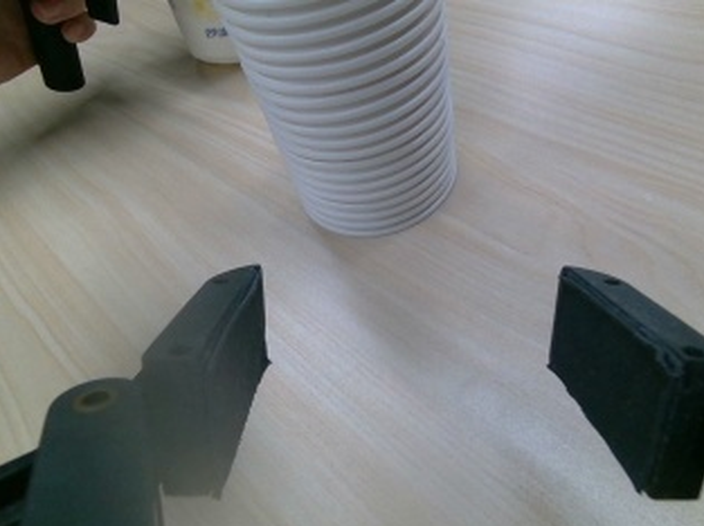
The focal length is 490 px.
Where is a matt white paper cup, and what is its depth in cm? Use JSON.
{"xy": [345, 61], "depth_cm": 14.2}
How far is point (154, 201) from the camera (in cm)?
25.0
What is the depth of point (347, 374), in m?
0.171
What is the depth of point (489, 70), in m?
0.254
